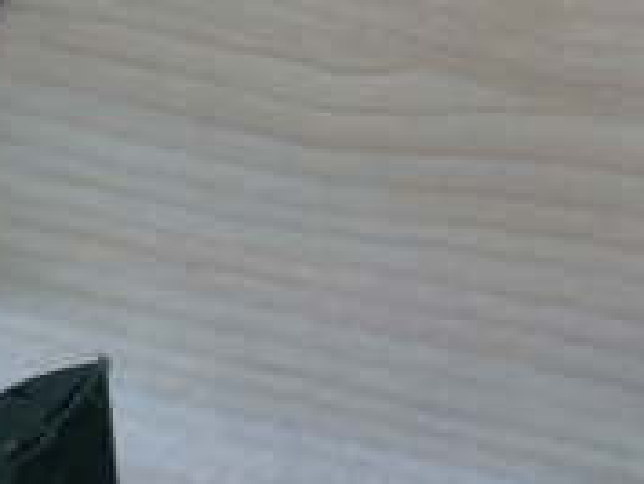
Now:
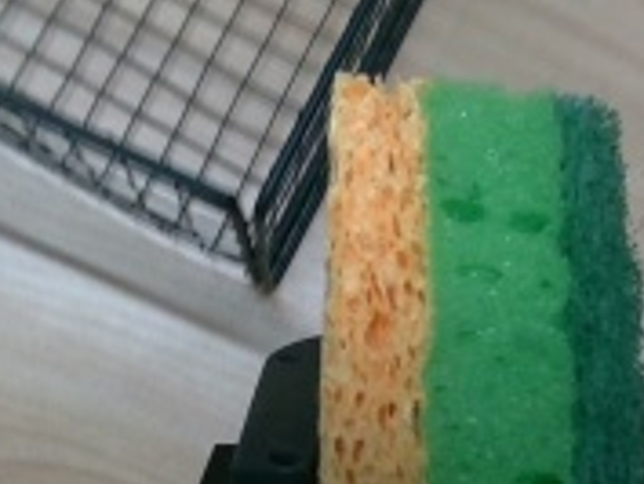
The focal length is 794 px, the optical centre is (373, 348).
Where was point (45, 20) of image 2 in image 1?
out of view
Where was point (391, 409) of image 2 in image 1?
moved
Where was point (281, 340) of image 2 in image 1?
out of view
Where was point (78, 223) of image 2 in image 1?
out of view
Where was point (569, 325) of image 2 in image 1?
moved
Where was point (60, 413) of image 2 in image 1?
out of view
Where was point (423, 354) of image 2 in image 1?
moved
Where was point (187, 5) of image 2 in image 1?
out of view
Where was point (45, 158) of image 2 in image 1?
out of view
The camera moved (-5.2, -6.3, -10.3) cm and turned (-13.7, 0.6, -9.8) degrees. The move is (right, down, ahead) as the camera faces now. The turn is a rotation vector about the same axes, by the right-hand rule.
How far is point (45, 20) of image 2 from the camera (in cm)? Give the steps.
Match in image 1: out of view, so can't triangulate
Depth ≈ 24.2 cm
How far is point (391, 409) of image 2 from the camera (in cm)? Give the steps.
Match in image 1: it moved, so can't triangulate
Depth ≈ 6.5 cm
